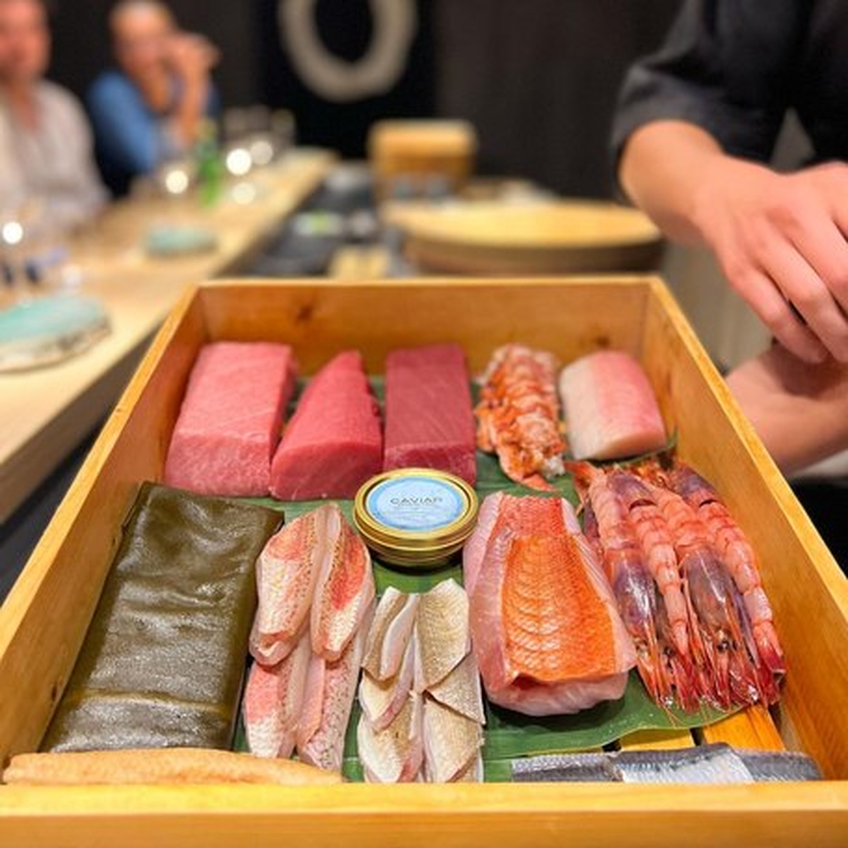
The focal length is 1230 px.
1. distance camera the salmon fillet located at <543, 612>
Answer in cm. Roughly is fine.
Somewhere near 69 cm.
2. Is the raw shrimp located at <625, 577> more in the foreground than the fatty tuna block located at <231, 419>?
yep
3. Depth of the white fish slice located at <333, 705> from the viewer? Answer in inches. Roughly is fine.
I'd estimate 26 in.
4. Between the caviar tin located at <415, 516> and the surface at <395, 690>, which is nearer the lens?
The surface at <395, 690> is in front.
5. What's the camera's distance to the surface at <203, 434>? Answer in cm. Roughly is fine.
The depth is 85 cm.
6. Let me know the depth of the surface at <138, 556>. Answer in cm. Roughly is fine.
73 cm or so.
